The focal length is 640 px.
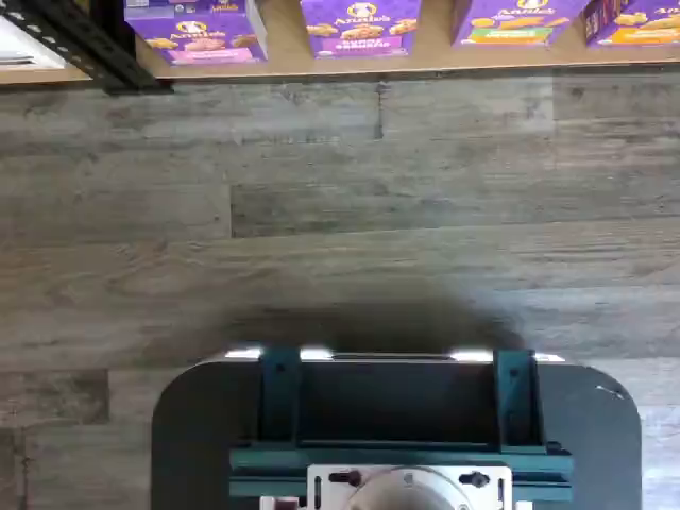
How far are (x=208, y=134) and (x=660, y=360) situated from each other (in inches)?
30.45

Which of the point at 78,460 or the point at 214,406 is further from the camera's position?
the point at 78,460

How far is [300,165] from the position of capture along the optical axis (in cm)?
99.6

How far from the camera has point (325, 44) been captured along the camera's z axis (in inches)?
33.83

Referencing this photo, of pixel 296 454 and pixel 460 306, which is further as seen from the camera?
pixel 460 306

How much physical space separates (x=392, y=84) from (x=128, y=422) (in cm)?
66.6

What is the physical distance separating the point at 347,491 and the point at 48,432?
64.0 centimetres

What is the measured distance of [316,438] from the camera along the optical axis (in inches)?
25.98

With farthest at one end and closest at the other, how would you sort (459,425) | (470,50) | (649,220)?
(649,220) → (470,50) → (459,425)

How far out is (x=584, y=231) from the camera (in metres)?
0.985

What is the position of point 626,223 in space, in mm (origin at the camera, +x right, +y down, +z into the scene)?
(423, -65, 984)

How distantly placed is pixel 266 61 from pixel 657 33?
53.9cm

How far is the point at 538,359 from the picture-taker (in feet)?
2.200

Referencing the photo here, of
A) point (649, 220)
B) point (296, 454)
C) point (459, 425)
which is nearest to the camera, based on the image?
point (296, 454)

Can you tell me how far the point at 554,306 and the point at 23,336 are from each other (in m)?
0.823

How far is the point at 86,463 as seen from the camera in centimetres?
100.3

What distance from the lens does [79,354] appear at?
100.4 cm

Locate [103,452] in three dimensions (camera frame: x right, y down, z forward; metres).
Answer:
(-0.382, 0.288, 1.003)

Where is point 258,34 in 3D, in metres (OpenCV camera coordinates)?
(-0.118, -0.303, 0.841)

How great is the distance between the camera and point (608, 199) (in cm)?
98.6

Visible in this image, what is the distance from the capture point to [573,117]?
0.989m

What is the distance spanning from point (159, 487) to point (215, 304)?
0.373 m

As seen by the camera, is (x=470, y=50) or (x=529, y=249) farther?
(x=529, y=249)
